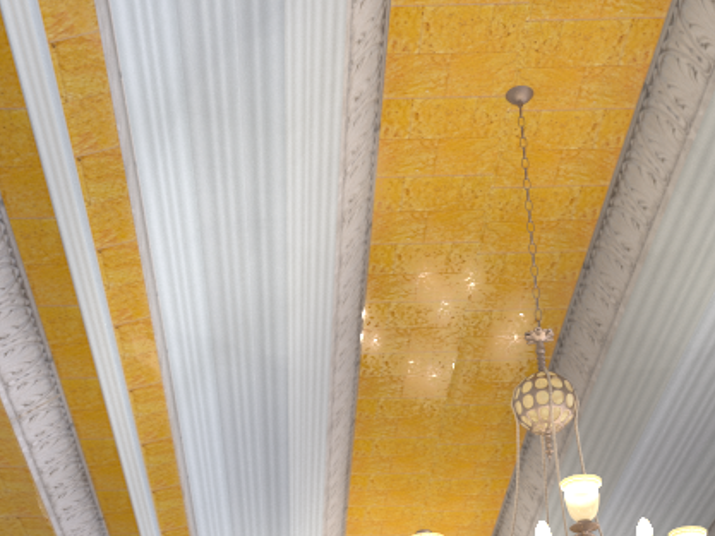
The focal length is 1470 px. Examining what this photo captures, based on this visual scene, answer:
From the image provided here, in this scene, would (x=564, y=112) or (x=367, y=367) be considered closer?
(x=564, y=112)

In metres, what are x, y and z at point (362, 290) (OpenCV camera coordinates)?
(0.02, 0.10, 6.34)

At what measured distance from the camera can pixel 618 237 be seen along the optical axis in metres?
5.95

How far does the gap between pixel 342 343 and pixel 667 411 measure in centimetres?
142

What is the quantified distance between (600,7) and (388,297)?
1782 millimetres

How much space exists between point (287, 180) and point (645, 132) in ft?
4.51

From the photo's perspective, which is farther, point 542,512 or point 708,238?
point 542,512

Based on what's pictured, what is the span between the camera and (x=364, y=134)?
17.6ft

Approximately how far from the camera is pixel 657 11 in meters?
5.07

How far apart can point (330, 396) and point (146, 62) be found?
9.17 feet

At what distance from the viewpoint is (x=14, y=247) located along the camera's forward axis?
13.4ft

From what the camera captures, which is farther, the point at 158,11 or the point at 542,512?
the point at 542,512

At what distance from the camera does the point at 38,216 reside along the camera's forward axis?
3.99 metres

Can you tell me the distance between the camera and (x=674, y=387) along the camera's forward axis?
6193mm

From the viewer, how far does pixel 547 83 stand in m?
5.33

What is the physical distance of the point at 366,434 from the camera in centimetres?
754

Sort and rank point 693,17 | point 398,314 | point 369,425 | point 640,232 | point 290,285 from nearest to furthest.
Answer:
point 693,17 → point 290,285 → point 640,232 → point 398,314 → point 369,425

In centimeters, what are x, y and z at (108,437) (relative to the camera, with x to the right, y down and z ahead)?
(-86, 58, 511)

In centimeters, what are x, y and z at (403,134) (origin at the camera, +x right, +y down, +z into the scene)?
(16, -45, 552)

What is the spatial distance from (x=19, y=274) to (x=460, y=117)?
6.16 feet

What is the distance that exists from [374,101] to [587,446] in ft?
8.12

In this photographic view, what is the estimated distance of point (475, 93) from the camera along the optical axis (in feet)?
17.6

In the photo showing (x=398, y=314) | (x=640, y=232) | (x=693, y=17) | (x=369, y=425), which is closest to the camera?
(x=693, y=17)
